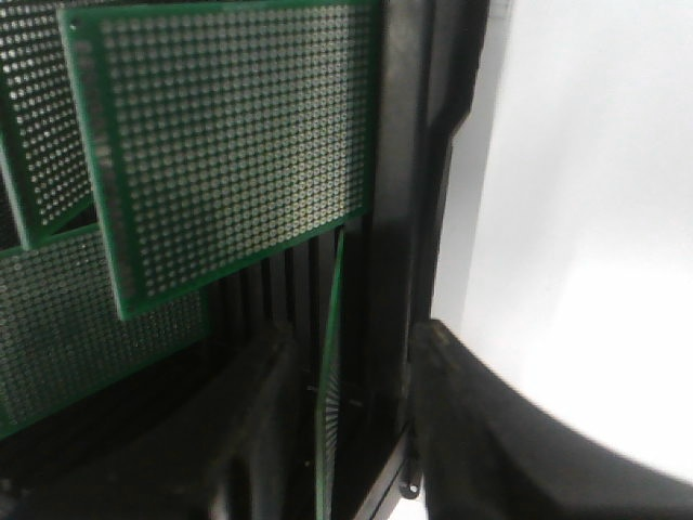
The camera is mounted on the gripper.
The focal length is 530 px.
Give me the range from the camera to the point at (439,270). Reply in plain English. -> The distance between the lens and the point at (439,270) is 18.8 cm.
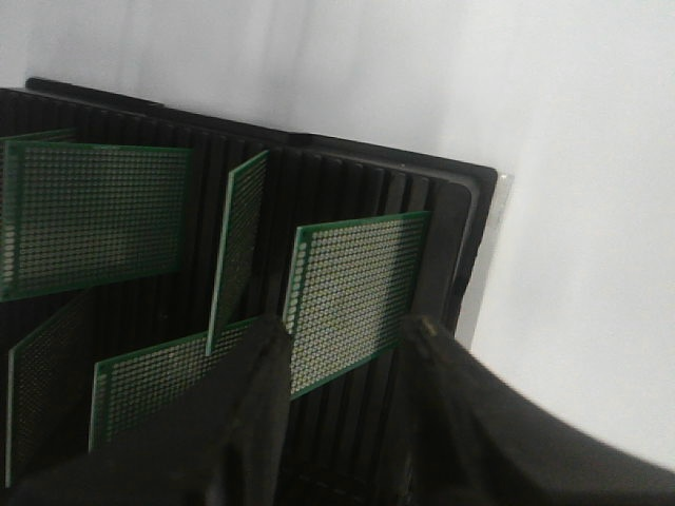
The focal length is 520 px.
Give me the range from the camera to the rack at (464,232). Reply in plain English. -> The distance between the lens and the rack at (464,232) is 20.8 cm.
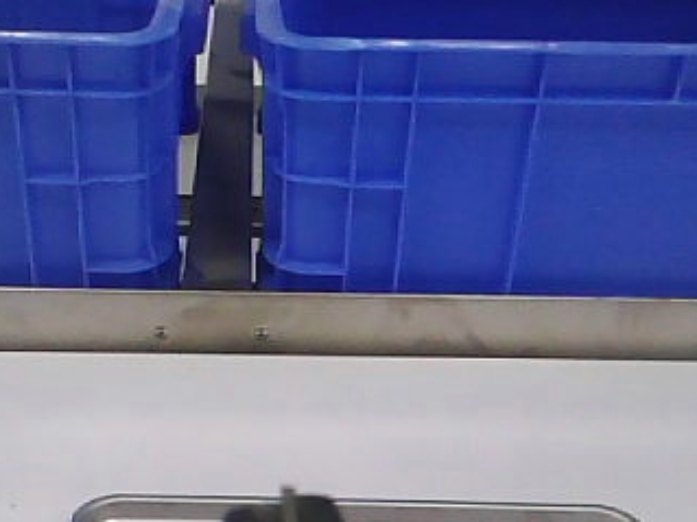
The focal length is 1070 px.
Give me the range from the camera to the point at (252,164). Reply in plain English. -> The distance between the lens and the point at (252,164) is 74.8 cm.
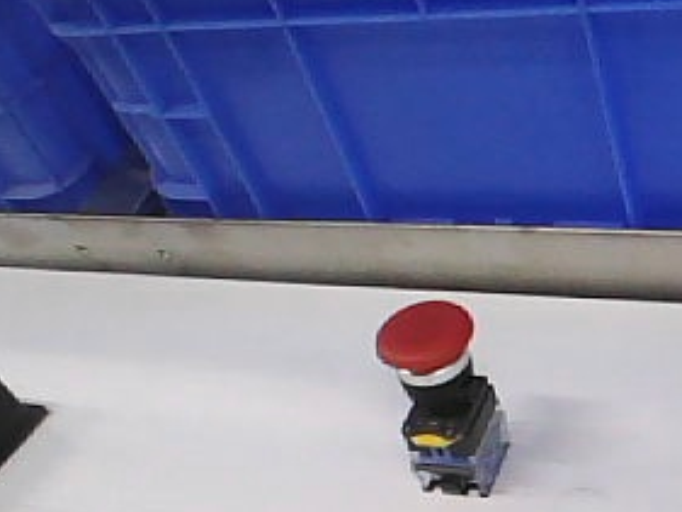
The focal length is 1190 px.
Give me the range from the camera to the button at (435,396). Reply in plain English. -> The distance between the lens and the button at (435,396) is 45.3 cm.
